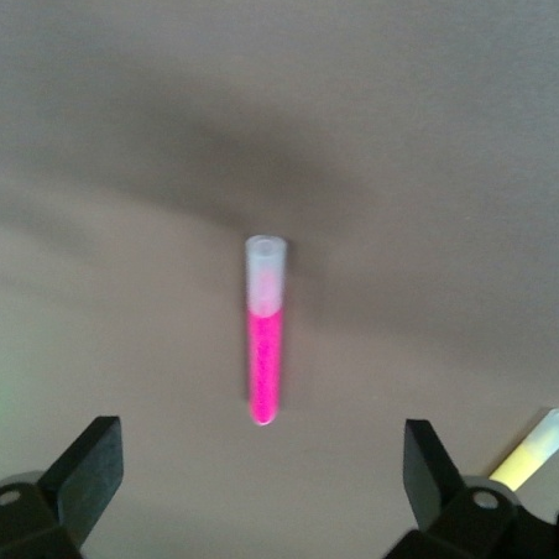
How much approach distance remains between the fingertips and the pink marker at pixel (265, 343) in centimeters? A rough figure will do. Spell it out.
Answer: seven centimetres
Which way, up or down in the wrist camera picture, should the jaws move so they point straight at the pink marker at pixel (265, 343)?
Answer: up
